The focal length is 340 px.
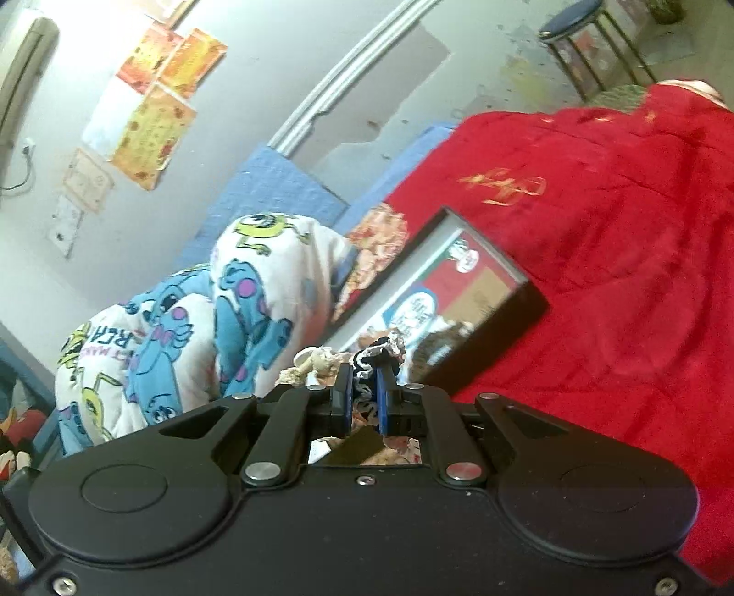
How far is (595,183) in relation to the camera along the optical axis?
0.247m

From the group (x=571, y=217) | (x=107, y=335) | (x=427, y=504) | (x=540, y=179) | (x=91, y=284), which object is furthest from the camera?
(x=91, y=284)

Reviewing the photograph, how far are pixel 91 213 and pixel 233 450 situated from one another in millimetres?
1636

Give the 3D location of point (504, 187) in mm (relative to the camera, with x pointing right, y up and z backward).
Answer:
(176, 128, -394)

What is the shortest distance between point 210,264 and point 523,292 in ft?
2.160

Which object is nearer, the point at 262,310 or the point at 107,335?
the point at 262,310

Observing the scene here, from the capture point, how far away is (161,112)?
1019mm

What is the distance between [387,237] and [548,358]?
45.3 centimetres

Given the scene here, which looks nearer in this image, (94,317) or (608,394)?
(608,394)

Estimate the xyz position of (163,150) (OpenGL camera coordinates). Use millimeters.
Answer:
(-787, 538, -1083)

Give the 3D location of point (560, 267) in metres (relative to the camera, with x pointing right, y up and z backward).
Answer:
(0.170, 0.018, -0.264)

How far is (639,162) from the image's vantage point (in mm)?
206

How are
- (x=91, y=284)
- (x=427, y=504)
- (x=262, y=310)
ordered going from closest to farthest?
(x=427, y=504) → (x=262, y=310) → (x=91, y=284)

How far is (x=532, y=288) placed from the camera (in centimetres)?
24.3

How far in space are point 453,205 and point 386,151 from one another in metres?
0.795

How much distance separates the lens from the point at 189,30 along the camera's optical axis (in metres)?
0.893

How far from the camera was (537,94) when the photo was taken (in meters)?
1.102

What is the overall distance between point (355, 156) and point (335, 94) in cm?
24.6

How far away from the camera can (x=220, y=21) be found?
0.900 metres

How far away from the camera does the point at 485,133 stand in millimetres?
575

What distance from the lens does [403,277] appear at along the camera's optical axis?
18.36 inches

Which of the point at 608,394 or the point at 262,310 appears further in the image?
the point at 262,310

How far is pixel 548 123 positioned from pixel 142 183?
1.381 m
